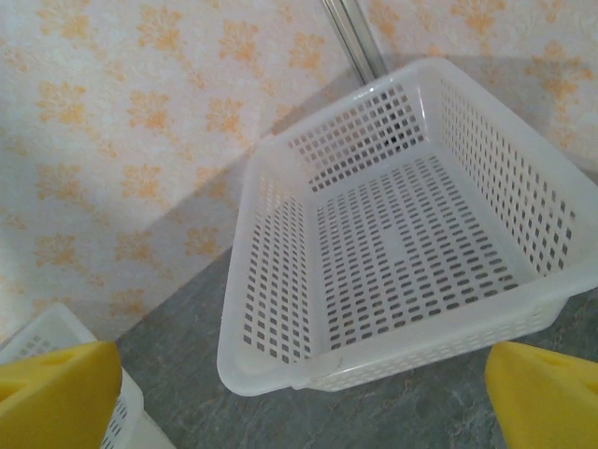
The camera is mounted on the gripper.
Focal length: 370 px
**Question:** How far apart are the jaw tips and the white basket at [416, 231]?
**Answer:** approx. 31.5 cm

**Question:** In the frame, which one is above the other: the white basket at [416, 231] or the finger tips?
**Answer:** the white basket at [416, 231]

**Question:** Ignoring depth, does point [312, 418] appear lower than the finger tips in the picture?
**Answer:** yes

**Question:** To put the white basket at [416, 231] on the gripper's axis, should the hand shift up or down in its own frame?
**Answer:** down

